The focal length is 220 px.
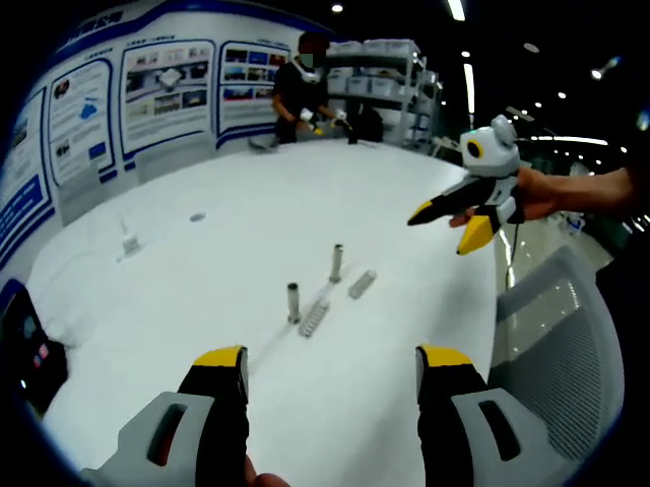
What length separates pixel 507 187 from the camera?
177mm

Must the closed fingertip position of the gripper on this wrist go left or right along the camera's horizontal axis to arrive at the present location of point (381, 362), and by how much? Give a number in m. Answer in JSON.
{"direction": "right", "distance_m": 0.053}

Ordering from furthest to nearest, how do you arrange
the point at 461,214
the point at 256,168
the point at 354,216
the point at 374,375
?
the point at 256,168
the point at 354,216
the point at 461,214
the point at 374,375

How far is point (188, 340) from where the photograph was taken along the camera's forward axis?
0.196 meters

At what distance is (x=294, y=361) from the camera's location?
200mm

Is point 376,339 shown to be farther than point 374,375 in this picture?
Yes

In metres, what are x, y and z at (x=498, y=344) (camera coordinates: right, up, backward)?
(0.313, -0.177, -0.276)

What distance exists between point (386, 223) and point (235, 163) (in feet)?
2.317

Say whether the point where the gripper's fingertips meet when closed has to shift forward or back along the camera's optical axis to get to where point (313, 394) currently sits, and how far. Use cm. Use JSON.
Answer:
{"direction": "forward", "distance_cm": 5.6}

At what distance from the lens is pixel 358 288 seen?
0.279 meters

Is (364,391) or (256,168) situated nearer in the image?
(364,391)

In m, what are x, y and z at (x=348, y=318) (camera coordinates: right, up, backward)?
(0.025, -0.084, -0.252)

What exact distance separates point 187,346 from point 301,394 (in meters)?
0.140

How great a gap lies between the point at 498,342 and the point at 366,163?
84.8cm

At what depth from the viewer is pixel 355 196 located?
1.856 feet

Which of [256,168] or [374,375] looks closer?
[374,375]

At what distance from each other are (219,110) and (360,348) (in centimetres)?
235.8

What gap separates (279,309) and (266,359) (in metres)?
0.069

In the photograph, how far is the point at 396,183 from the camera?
28.03 inches

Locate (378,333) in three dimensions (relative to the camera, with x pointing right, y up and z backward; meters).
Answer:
(0.059, -0.099, -0.235)

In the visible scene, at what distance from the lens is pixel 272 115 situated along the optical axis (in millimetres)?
2186

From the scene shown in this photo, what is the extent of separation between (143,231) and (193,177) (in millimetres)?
397

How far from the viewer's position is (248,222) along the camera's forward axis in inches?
16.27

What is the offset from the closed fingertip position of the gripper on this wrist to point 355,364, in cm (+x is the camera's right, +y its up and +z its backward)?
(2.5, -6.3, -8.6)

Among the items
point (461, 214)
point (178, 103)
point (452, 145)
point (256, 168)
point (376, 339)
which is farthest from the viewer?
point (452, 145)

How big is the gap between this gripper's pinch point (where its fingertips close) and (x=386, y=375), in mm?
119

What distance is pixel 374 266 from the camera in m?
0.335
